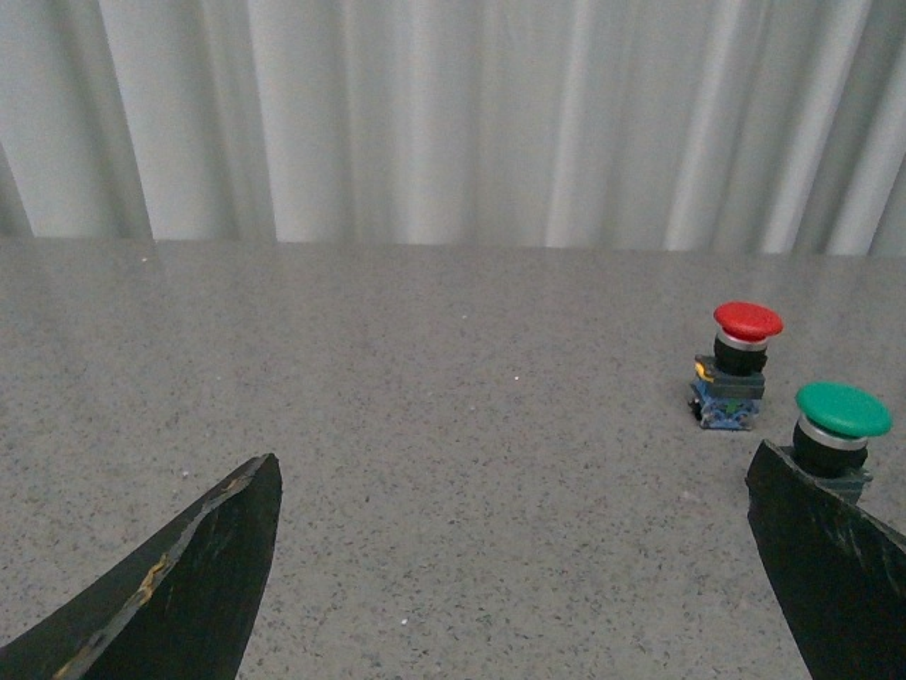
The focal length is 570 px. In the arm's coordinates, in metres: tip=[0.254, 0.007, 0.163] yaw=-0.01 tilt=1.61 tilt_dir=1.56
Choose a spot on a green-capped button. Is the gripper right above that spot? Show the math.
Green-capped button: at (841, 410)
Spot straight below the gripper: below the picture
Error right in the picture: about 0.167 m
Error up in the picture: about 0.127 m
Picture right, in the arm's axes = (cos(yaw), sin(yaw)) = (cos(-0.01), sin(-0.01)) = (1.000, -0.010)
Picture up, in the arm's axes = (-sin(yaw), cos(yaw)) = (0.010, 1.000)
Move = error right * picture right + error up * picture up = 0.167 * (1.000, -0.010) + 0.127 * (0.010, 1.000) = (0.168, 0.125) m
New position = tip + move = (0.254, 0.007) + (0.168, 0.125) = (0.422, 0.132) m
Length of the move = sqrt(0.168^2 + 0.125^2) = 0.209 m
Lined up (within 0.02 m)? 0.209 >= 0.02, so no
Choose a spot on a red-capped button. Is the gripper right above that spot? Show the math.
Red-capped button: at (750, 322)
Spot straight below the gripper: below the picture
Error right in the picture: about 0.165 m
Error up in the picture: about 0.212 m
Picture right, in the arm's axes = (cos(yaw), sin(yaw)) = (cos(-0.01), sin(-0.01)) = (1.000, -0.010)
Picture up, in the arm's axes = (-sin(yaw), cos(yaw)) = (0.010, 1.000)
Move = error right * picture right + error up * picture up = 0.165 * (1.000, -0.010) + 0.212 * (0.010, 1.000) = (0.167, 0.210) m
New position = tip + move = (0.254, 0.007) + (0.167, 0.210) = (0.421, 0.217) m
Length of the move = sqrt(0.167^2 + 0.210^2) = 0.268 m
Lined up (within 0.02 m)? 0.268 >= 0.02, so no
